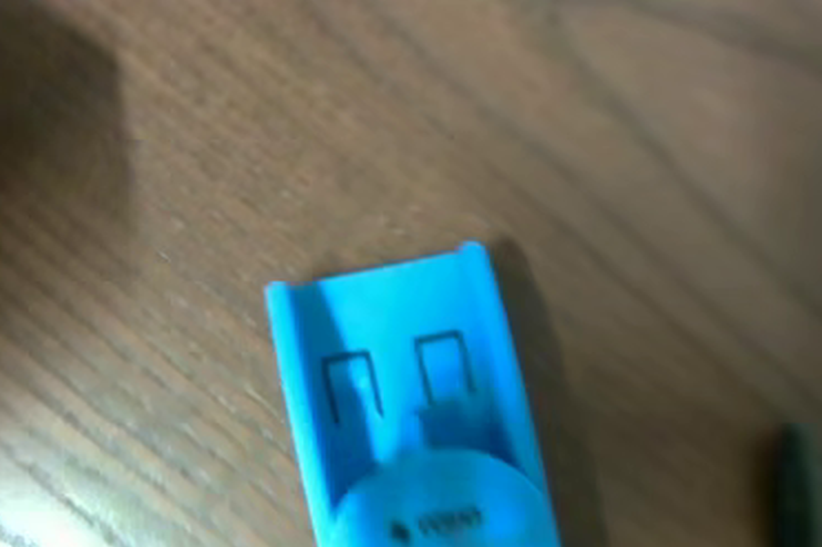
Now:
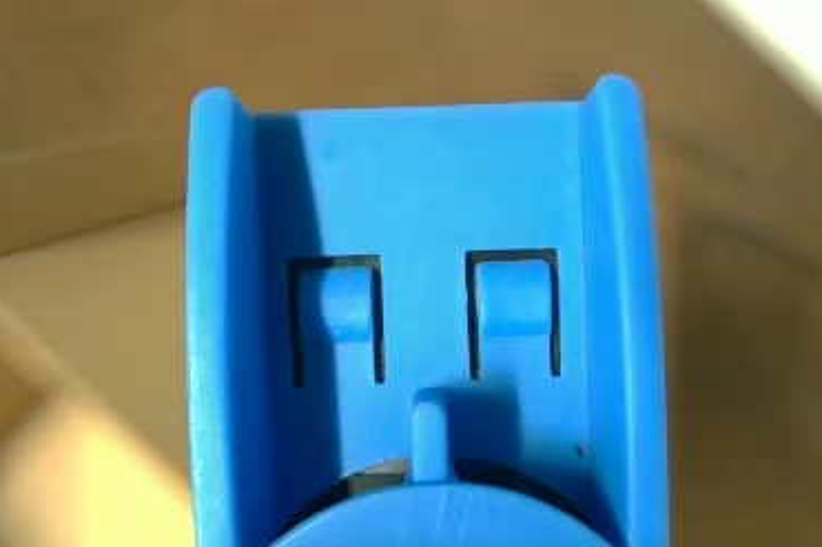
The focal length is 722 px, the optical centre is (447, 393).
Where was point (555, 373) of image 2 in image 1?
moved
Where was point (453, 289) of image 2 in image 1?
moved
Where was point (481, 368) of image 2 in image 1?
moved
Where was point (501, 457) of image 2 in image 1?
moved
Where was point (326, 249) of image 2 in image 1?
moved
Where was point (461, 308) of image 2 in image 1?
moved
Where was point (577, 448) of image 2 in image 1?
moved
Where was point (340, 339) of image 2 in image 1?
moved
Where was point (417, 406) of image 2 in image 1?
moved
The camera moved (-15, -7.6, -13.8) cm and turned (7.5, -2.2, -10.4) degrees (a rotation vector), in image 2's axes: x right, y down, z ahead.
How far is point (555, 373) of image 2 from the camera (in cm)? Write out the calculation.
In image 1: it moved, so can't triangulate
Estimated depth: about 8.5 cm
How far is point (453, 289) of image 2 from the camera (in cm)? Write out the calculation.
In image 1: it moved, so can't triangulate
Estimated depth: about 8.5 cm
